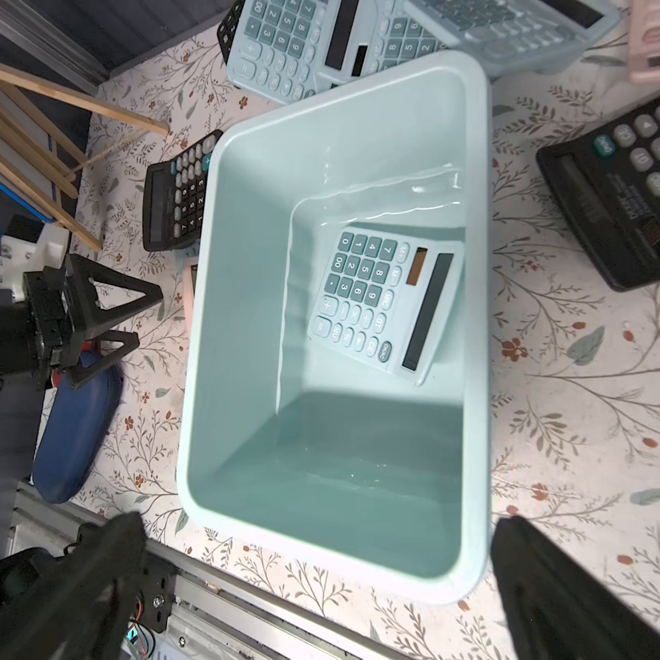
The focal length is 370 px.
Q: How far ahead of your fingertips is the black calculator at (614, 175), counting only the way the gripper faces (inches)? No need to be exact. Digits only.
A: 9
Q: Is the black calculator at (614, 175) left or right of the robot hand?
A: right
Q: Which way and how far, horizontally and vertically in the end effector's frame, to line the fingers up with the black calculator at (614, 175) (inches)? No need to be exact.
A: right by 9, up by 2
